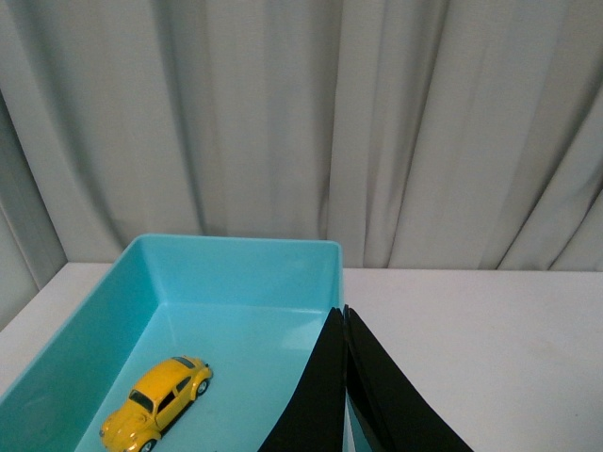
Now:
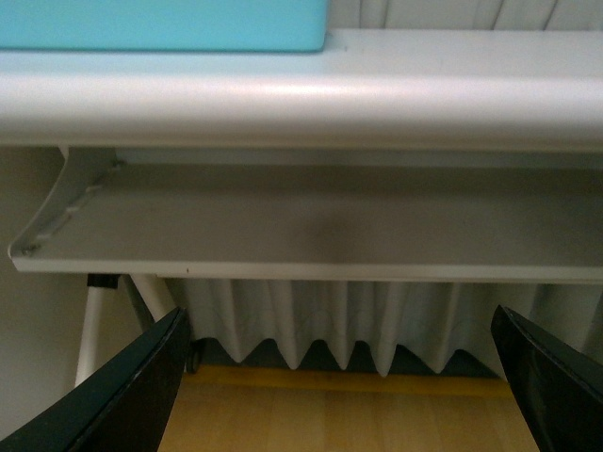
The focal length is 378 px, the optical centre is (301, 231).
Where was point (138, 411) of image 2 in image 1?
on the gripper
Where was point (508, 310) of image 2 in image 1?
on the gripper
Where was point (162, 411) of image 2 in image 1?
on the gripper
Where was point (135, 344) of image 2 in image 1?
on the gripper
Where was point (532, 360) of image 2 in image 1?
on the gripper
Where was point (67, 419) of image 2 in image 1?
on the gripper
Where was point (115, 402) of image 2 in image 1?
on the gripper
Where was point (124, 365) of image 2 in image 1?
on the gripper
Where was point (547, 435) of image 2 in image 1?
on the gripper
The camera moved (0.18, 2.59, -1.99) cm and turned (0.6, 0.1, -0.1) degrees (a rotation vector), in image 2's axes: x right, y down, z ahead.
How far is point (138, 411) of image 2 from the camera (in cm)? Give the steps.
In image 1: it moves with the camera, so can't triangulate
Estimated depth ≈ 7.5 cm
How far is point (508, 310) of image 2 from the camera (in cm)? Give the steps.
In image 1: it moves with the camera, so can't triangulate
Estimated depth ≈ 9.6 cm
